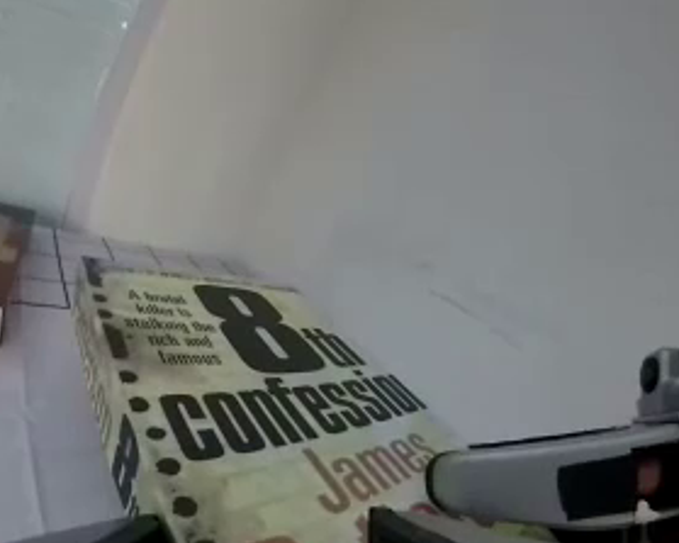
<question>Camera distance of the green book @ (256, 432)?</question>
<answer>Approximately 12.1 cm.</answer>
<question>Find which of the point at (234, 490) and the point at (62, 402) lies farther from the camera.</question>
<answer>The point at (62, 402).</answer>
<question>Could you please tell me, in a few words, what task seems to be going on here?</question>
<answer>Picking up or handling a book</answer>
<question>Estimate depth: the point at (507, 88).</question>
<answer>Approximately 41.8 cm.</answer>
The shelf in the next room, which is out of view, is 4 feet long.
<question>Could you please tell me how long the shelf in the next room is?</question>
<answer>The shelf in the next room is 4 feet long.</answer>
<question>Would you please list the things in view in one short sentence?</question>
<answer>In view are a paperback book, parts of a gripper, a grey and black device at the right, a brownish object at the left edge, and a pale surface with dark grid lines.</answer>
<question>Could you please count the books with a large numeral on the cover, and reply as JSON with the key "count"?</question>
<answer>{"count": 1}</answer>
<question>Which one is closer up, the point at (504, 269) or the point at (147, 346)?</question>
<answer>The point at (147, 346).</answer>
